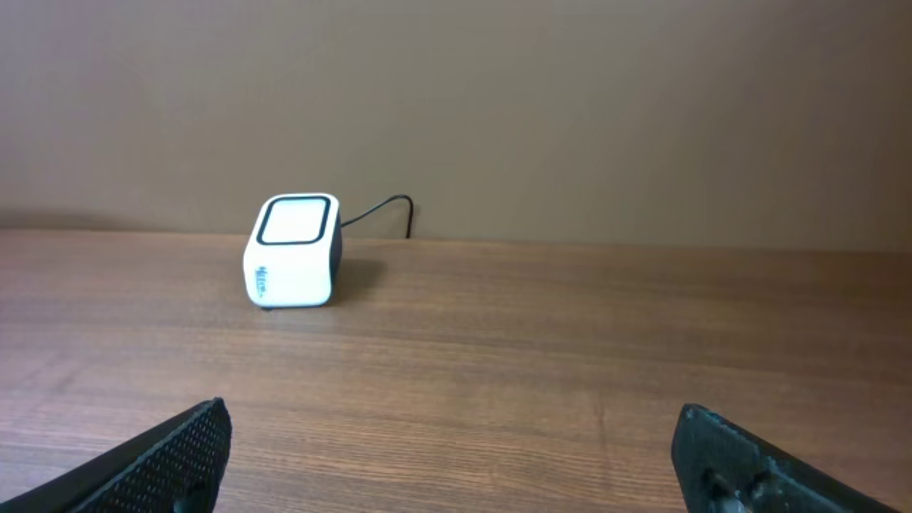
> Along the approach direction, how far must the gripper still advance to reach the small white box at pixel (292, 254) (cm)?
Along where the gripper points, the separation between its tips and the small white box at pixel (292, 254) is 35.6 centimetres.
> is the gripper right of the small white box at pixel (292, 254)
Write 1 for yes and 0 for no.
1
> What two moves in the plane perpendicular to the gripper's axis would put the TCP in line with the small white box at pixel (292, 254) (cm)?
To line the gripper up with the small white box at pixel (292, 254) in its own frame, it should move 16.5 centimetres left and 12.4 centimetres down.
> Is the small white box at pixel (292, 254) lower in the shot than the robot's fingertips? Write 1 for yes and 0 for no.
0.
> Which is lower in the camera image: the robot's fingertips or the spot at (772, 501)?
The spot at (772, 501) is lower in the camera image.
